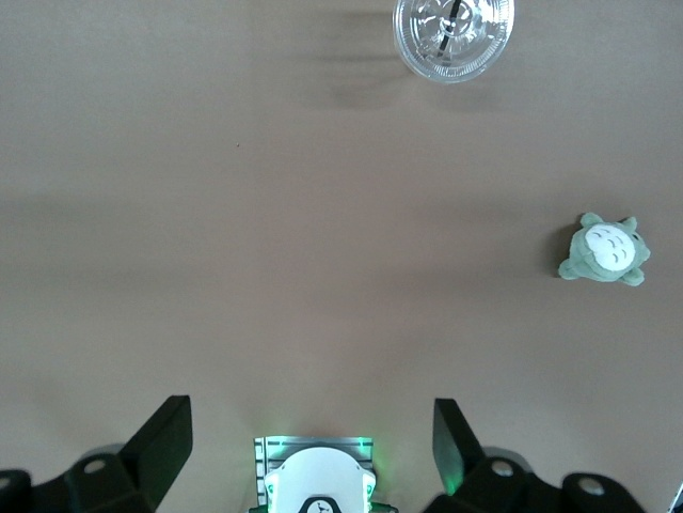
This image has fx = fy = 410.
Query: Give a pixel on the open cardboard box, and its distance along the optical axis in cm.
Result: no open cardboard box visible
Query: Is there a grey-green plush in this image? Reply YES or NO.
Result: YES
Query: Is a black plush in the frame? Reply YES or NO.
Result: NO
